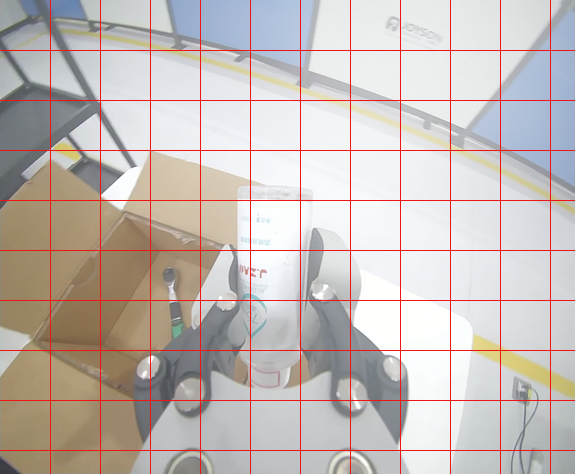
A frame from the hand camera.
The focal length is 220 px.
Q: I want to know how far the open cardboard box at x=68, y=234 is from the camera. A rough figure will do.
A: 30 cm
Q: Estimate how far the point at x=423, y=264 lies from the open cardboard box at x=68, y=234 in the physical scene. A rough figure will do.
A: 150 cm
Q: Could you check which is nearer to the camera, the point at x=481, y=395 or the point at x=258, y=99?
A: The point at x=481, y=395
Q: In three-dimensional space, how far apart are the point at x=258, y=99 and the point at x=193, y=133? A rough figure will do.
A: 67 cm
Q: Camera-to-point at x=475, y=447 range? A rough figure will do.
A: 85 cm
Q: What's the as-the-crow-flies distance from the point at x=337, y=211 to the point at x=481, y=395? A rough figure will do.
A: 117 cm
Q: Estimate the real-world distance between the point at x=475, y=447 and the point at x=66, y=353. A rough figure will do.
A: 152 cm
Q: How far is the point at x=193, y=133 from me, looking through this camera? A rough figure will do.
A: 153 cm
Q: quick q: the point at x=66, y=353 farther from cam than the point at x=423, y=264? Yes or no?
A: No
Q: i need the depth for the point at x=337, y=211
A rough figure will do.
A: 136 cm
